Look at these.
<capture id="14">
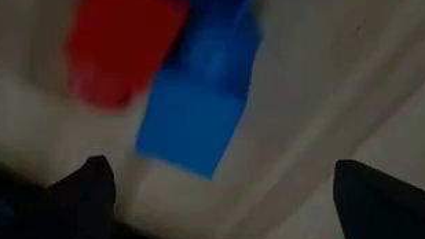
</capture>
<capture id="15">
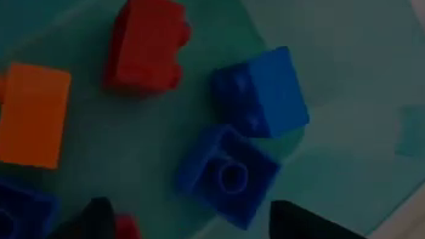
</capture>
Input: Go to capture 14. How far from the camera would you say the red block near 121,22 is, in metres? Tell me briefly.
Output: 0.132 metres from the camera.
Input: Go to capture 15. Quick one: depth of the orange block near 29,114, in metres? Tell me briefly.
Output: 0.117 metres, roughly.
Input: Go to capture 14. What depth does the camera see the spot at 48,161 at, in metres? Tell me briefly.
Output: Depth: 0.221 metres.
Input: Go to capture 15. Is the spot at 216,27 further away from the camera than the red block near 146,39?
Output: yes
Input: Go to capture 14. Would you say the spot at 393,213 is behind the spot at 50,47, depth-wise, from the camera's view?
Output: no
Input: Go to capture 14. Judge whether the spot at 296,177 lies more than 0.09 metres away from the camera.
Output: yes
